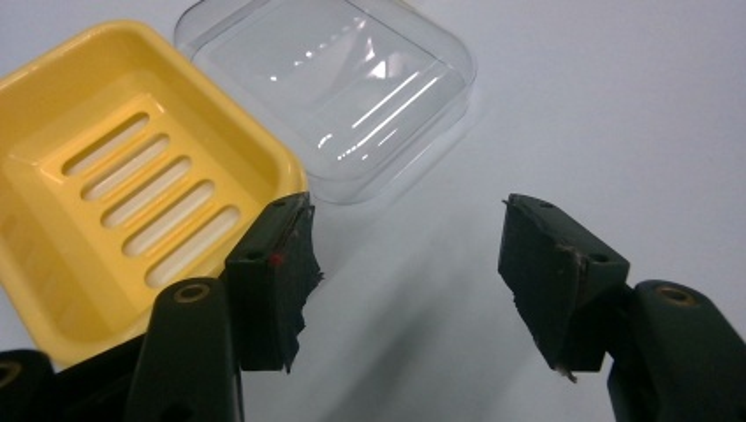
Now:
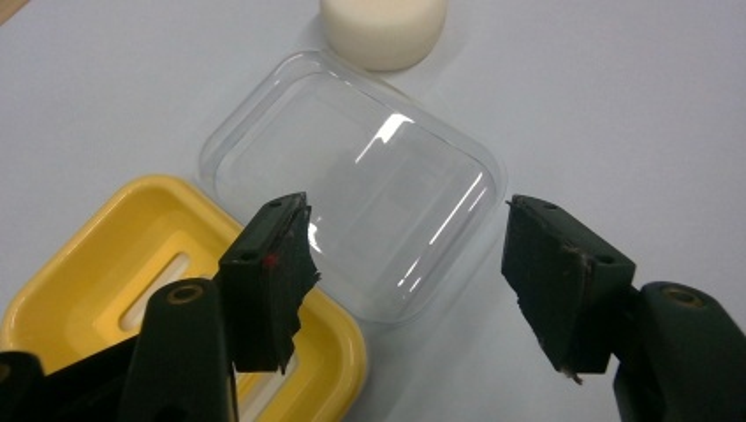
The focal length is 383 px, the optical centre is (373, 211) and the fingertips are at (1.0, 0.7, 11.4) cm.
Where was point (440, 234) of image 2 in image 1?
[401, 114]
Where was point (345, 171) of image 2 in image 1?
[324, 61]
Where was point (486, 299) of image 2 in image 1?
[442, 189]
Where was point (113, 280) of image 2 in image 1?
[67, 125]
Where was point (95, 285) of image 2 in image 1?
[46, 125]
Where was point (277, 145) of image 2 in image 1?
[261, 37]
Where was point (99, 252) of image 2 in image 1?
[56, 86]
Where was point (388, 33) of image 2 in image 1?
out of view
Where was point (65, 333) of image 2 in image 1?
[5, 166]
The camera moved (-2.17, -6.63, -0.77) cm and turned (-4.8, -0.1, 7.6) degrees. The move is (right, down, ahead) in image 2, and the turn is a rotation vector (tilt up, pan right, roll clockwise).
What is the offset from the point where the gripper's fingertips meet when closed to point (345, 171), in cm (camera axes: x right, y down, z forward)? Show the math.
Match in image 1: (324, 61)
Lens distortion: small
With the camera's turn undone = (324, 61) rotated by (4.8, 0.1, -7.6) degrees = (301, 31)
Parallax in y = 31 - 171 = -140 px
Pixels from centre = 31 - 211 = -180 px
Depth = (focal length * move down - pixels from centre * move ahead) / parallax = (383 * (-6.63) - (-180) * (-0.77)) / (-140) = (-2539.29 - 138.6) / (-140) = -2677.89 / (-140) = 19.1 cm
Right of the camera = (x - centre x) * depth / focal length = (345 - 373) * 19.1 / 383 = -1.4 cm
Down from the camera = (y - centre y) * depth / focal length = (171 - 211) * 19.1 / 383 = -2.0 cm
From the fingertips = (right, down, depth) - fingertips = (-1.4, -2.0, 19.1) - (1.0, 0.7, 11.4) = (-2.4, -2.7, 7.7) cm
Between the fingers? no
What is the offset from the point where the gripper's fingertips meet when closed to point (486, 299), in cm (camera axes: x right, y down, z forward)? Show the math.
Match in image 1: (442, 189)
Lens distortion: small
With the camera's turn undone = (442, 189) rotated by (4.8, 0.1, -7.6) degrees = (438, 148)
Parallax in y = 148 - 299 = -151 px
Pixels from centre = 148 - 211 = -63 px
Depth = (focal length * move down - pixels from centre * move ahead) / parallax = (383 * (-6.63) - (-63) * (-0.77)) / (-151) = (-2539.29 - 48.51) / (-151) = -2587.8 / (-151) = 17.1 cm
Right of the camera = (x - centre x) * depth / focal length = (486 - 373) * 17.1 / 383 = 5.0 cm
Down from the camera = (y - centre y) * depth / focal length = (299 - 211) * 17.1 / 383 = 3.9 cm
From the fingertips = (right, down, depth) - fingertips = (5.0, 3.9, 17.1) - (1.0, 0.7, 11.4) = (4.0, 3.2, 5.7) cm
Between the fingers? no
